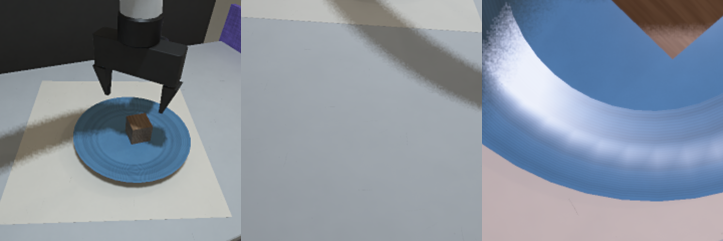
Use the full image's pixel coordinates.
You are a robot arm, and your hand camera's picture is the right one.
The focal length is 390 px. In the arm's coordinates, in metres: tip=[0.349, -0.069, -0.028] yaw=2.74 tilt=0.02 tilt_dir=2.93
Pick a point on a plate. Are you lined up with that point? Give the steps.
Plate: pixel (602, 78)
Where the gripper would land: (654, 41)
Error right in the picture ≈ -0.030 m
Error up in the picture ≈ -0.043 m
Picture right, in the arm's axes = (cos(yaw), sin(yaw)) = (cos(2.74), sin(2.74)) = (-0.920, 0.391)
Picture up, in the arm's axes = (-sin(yaw), cos(yaw)) = (-0.391, -0.920)
Move = error right × picture right + error up × picture up = -0.030 × (-0.920, 0.391) + (-0.043) × (-0.391, -0.920) = (0.044, 0.028) m
Goal = tip + move = (0.349, -0.069) + (0.044, 0.028) = (0.393, -0.041) m
Distance to move = √(0.044² + 0.028²) = 0.052 m
Lined up (within 0.02 m)? 0.052 ≥ 0.02, so no
